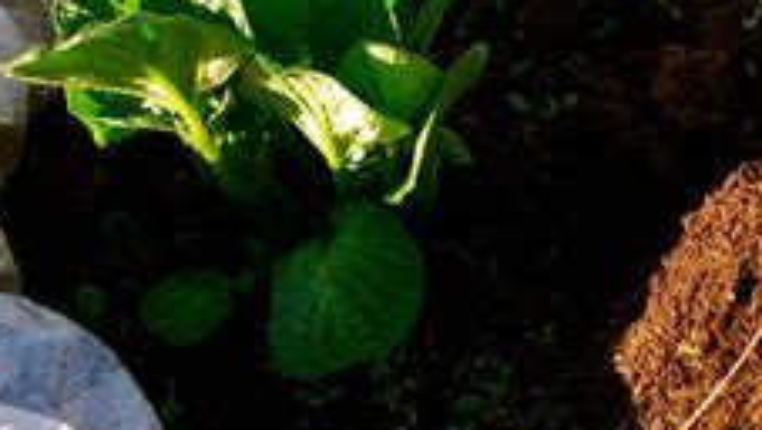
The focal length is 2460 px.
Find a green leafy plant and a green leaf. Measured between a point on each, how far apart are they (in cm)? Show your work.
Green leafy plant: pixel (270, 102), depth ≈ 107.6 cm
Green leaf: pixel (142, 75), depth ≈ 103.1 cm
Offset in the image plane ≈ 4.8 cm
Depth offset = 107.6 - 103.1 = 4.5 cm
Total distance = √(offset in the image plane² + depth offset²) = √(4.8² + 4.5²) = 6.6 cm
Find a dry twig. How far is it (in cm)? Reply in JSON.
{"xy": [709, 398], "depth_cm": 99.9}
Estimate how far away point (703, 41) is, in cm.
120.1
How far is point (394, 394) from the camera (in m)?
1.130
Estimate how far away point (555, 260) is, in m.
1.171
